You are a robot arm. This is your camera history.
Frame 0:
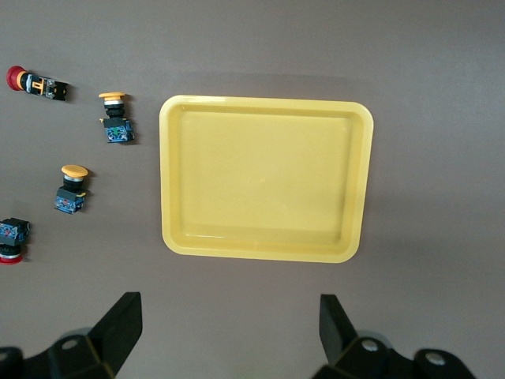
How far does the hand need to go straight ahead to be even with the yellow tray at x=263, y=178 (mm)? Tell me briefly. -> 366 mm.
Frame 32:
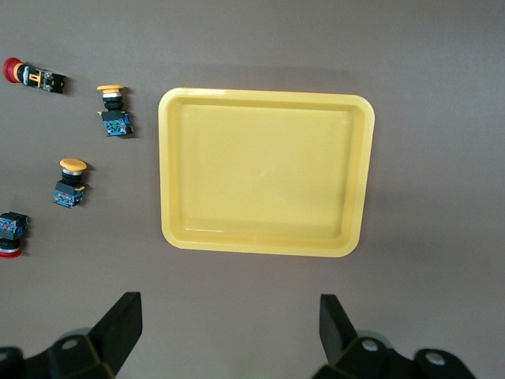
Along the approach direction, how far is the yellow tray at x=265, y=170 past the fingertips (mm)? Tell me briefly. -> 364 mm along the approach axis.
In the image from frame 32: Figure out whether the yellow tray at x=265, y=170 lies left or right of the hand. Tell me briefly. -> right
